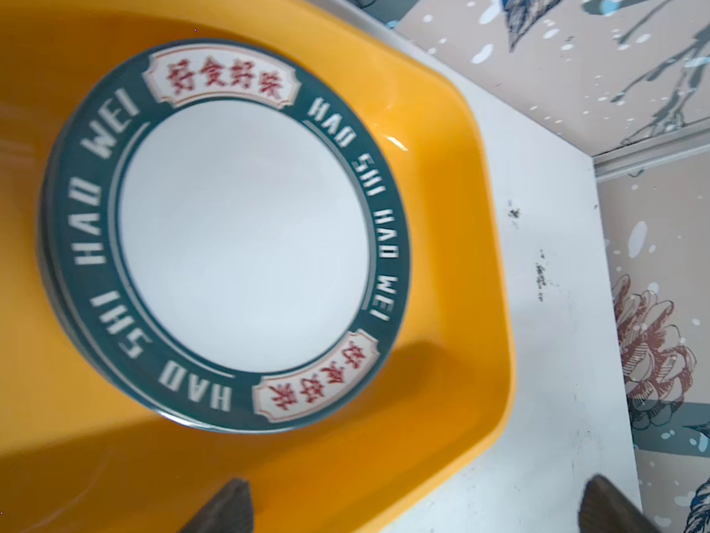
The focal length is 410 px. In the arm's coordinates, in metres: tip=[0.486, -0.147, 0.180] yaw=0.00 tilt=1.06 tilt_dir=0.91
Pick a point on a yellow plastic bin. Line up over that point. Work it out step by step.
Yellow plastic bin: pixel (16, 486)
Where the gripper would land: (164, 445)
Error right in the picture ≈ -0.051 m
Error up in the picture ≈ -0.010 m
Picture right, in the arm's axes = (cos(yaw), sin(yaw)) = (cos(0.00), sin(0.00)) = (1.000, 0.000)
Picture up, in the arm's axes = (-sin(yaw), cos(yaw)) = (0.000, 1.000)
Move = error right * picture right + error up * picture up = -0.051 * (1.000, 0.000) + (-0.010) * (0.000, 1.000) = (-0.051, -0.010) m
Target = tip + move = (0.486, -0.147) + (-0.051, -0.010) = (0.435, -0.157) m
Length of the move = sqrt((-0.051)^2 + (-0.010)^2) = 0.052 m
Lined up before moving (within 0.02 m)? 0.052 >= 0.02, so no
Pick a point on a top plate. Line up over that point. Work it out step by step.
Top plate: pixel (226, 234)
Where the gripper would land: (164, 445)
Error right in the picture ≈ -0.001 m
Error up in the picture ≈ 0.090 m
Picture right, in the arm's axes = (cos(yaw), sin(yaw)) = (cos(0.00), sin(0.00)) = (1.000, 0.000)
Picture up, in the arm's axes = (-sin(yaw), cos(yaw)) = (0.000, 1.000)
Move = error right * picture right + error up * picture up = -0.001 * (1.000, 0.000) + 0.090 * (0.000, 1.000) = (-0.001, 0.090) m
Target = tip + move = (0.486, -0.147) + (-0.001, 0.090) = (0.485, -0.057) m
Length of the move = sqrt((-0.001)^2 + 0.090^2) = 0.090 m
Lined up before moving (within 0.02 m)? 0.090 >= 0.02, so no
